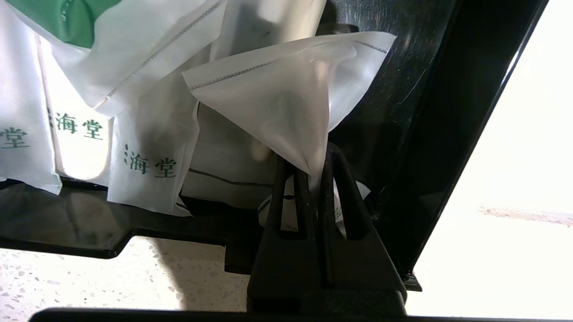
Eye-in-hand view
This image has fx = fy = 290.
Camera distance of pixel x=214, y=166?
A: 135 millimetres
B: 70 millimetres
A: 135 millimetres
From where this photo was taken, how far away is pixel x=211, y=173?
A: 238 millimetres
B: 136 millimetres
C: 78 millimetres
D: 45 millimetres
B: 136 millimetres
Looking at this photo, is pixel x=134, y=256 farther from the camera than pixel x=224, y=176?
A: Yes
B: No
A: Yes
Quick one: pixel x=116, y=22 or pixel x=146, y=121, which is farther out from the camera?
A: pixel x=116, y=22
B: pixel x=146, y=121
B: pixel x=146, y=121
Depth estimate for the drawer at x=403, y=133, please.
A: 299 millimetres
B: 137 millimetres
B: 137 millimetres
